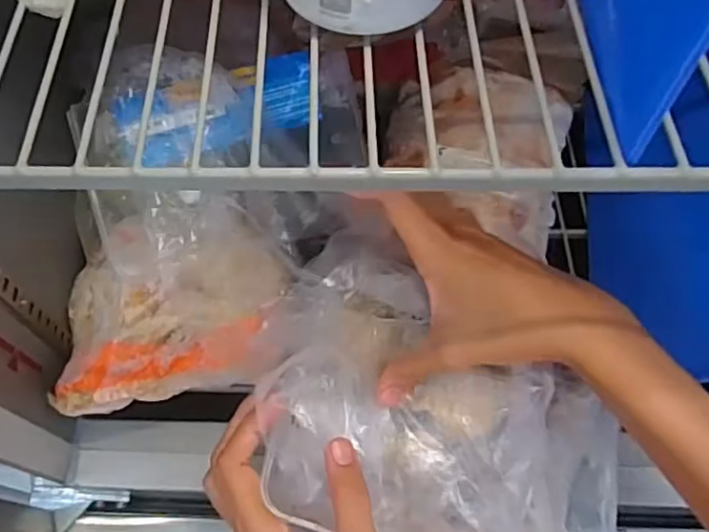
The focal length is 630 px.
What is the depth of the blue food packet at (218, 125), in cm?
44.1
